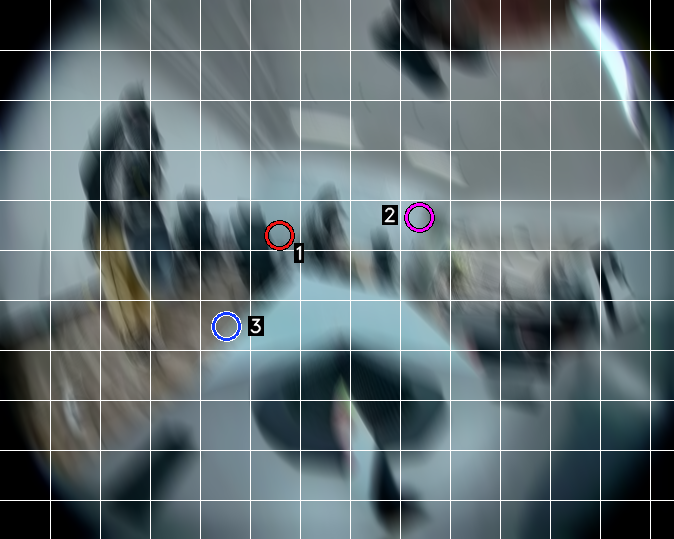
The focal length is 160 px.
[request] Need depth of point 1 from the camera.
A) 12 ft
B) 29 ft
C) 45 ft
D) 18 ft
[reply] A)
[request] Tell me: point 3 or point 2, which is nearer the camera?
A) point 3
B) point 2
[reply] A)
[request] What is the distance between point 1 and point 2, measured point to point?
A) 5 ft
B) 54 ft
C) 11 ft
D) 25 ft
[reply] C)
